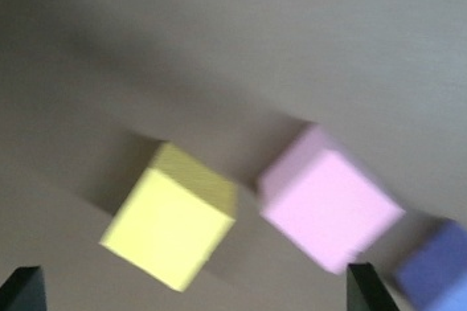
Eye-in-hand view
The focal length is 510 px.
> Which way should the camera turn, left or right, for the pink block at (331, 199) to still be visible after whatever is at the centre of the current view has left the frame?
right
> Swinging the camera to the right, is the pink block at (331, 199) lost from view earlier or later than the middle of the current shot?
later
